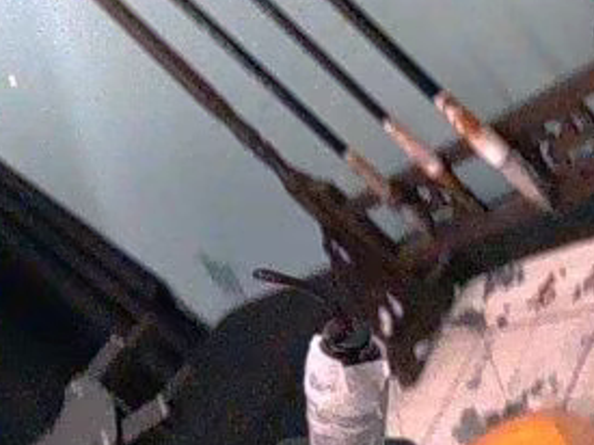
Which is the closer of the two, the point at (x=586, y=76) or the point at (x=201, y=236)?

The point at (x=586, y=76).

What depth does the camera see the point at (x=536, y=223) at in cm? A rough figure will do. Say it as you would aloud.

Fifty-four centimetres.

Can you tell how far the point at (x=223, y=279) is from the camera in cm? A rough figure will do. Say it as you would aloud.

One hundred two centimetres.

Using depth, how far is the point at (x=68, y=78) from the point at (x=536, y=223) in cm? A rough figure will do. Say it as you would aloud.

Fifty-one centimetres.

Work out whether the point at (x=584, y=279) or the point at (x=68, y=78) is the more distant one.

The point at (x=68, y=78).

Give me the range from the camera to the point at (x=325, y=76). Report lengths in cm. A rough figure will do. Say it as you would aloud.

Sixty-two centimetres.

Compute the norm of the vector from the point at (x=586, y=76) to the point at (x=325, y=76). Report lengths in cm. A rough figure will do. Say it as you would aloud.

Twenty-nine centimetres.

Q: distance between the point at (x=584, y=279) and the point at (x=201, y=236) in cm? A rough figure will do. Say it as you would aloud.

Fifty-seven centimetres.

